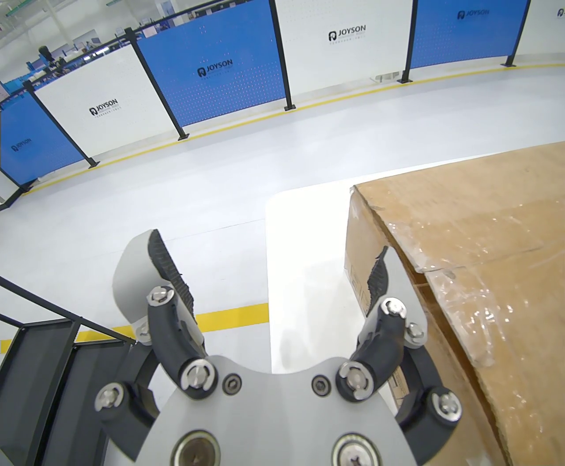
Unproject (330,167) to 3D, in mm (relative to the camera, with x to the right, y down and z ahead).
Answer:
(432, -546, 1630)

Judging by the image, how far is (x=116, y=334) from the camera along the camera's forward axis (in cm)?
95.0

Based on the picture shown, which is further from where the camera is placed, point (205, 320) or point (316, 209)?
point (205, 320)

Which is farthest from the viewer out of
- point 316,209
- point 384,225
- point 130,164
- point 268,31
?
point 130,164

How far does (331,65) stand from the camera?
2286 millimetres

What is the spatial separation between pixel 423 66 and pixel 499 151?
1.695m

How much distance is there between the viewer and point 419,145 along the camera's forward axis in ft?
5.125

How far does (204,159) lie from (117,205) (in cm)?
95.1

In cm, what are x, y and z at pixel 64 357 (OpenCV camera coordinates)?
(-78.4, 44.7, 71.8)

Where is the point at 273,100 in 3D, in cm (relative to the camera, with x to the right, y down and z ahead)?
(-1.0, -165.5, 251.1)

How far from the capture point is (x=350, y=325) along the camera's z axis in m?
0.282

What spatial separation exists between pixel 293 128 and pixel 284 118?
0.308 m

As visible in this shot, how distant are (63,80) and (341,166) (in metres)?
3.221

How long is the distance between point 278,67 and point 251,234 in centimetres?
207.7

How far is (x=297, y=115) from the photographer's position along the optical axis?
2374 mm

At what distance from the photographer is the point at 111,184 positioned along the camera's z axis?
7.521 feet

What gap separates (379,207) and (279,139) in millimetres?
2152

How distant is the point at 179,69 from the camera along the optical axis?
222.2 cm

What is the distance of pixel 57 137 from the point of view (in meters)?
2.545

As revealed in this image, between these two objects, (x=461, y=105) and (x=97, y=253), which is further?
(x=461, y=105)

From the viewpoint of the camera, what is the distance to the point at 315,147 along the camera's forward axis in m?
1.859

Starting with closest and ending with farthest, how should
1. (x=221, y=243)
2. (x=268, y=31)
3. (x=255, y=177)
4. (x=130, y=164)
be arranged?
(x=221, y=243) < (x=255, y=177) < (x=268, y=31) < (x=130, y=164)

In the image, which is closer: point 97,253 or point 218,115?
point 97,253
